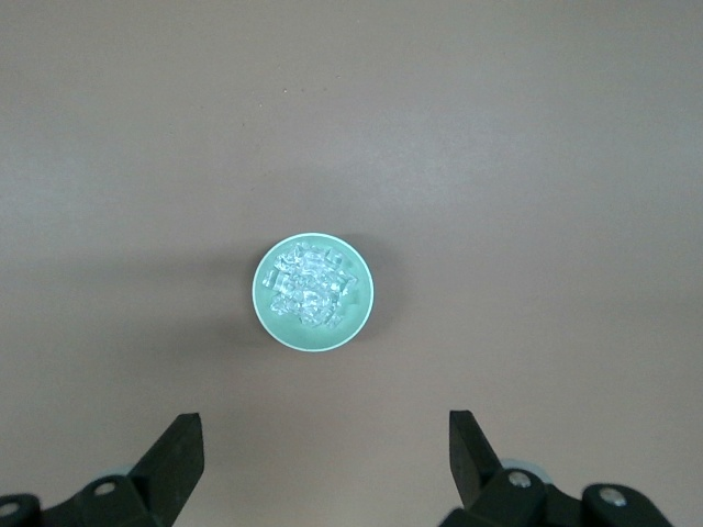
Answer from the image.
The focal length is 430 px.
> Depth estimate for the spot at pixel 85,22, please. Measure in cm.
47.8 centimetres from the camera.
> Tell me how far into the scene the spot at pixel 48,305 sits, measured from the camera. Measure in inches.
It's roughly 20.5 inches from the lens.
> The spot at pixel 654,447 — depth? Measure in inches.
Estimated at 22.3 inches.
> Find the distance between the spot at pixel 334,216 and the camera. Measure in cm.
I'd say 51.6 centimetres.
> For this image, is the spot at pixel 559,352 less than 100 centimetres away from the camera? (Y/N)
Y.
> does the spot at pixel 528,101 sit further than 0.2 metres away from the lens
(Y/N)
Y.
